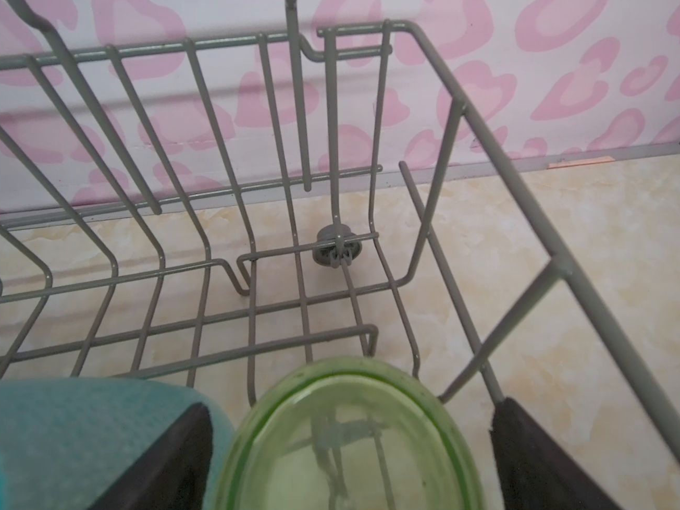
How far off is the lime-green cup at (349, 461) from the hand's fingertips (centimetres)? Approx. 1 centimetre
